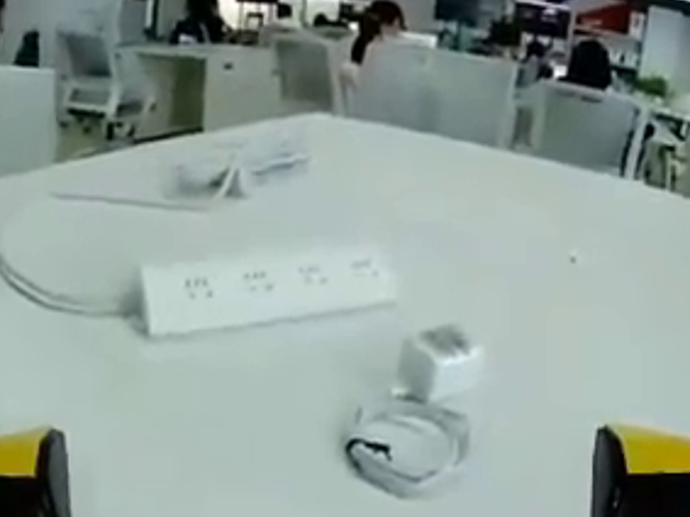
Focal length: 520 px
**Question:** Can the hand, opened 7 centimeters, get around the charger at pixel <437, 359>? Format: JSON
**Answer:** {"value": true}

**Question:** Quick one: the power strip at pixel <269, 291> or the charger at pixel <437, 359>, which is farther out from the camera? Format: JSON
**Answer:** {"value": "power strip"}

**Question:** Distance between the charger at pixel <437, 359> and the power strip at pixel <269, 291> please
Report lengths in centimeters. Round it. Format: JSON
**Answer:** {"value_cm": 14}

